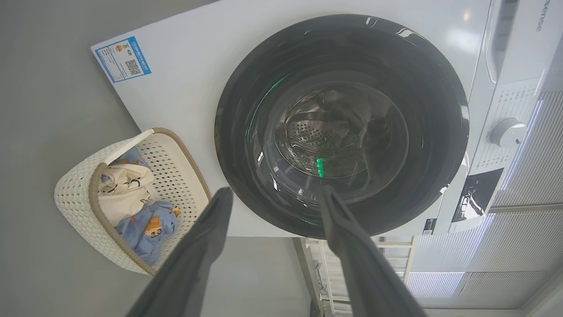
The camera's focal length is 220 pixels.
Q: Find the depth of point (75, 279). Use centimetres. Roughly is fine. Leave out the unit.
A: 37
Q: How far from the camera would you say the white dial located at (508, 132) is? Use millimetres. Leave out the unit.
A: 379
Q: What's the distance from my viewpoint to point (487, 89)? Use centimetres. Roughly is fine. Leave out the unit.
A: 35
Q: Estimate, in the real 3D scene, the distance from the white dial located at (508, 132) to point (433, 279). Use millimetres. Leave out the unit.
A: 2201
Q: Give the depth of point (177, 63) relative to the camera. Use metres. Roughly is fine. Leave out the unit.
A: 0.41
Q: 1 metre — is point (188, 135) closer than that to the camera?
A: Yes.
